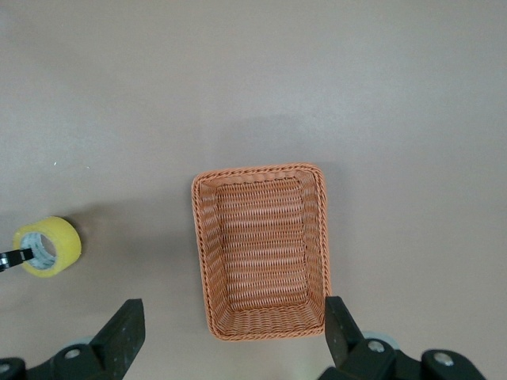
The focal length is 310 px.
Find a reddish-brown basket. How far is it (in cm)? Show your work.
Position in the image: (261, 226)
Edges: (256, 167), (271, 337)
Span in pixels = sqrt((271 - 256)^2 + (337 - 167)^2) = 171 px
Real span ≈ 33.0 cm
Distance from the camera = focal length * real span / span in pixels = 310 * 33.0 / 171 = 59.8 cm
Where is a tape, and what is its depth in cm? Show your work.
Position in the image: (53, 231)
Edges: (36, 222), (60, 271)
Span in pixels = sqrt((60 - 36)^2 + (271 - 222)^2) = 55 px
Real span ≈ 10.6 cm
Distance from the camera = focal length * real span / span in pixels = 310 * 10.6 / 55 = 59.7 cm
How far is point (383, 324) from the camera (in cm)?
64.7
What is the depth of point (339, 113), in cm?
58.9
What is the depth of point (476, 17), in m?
0.552
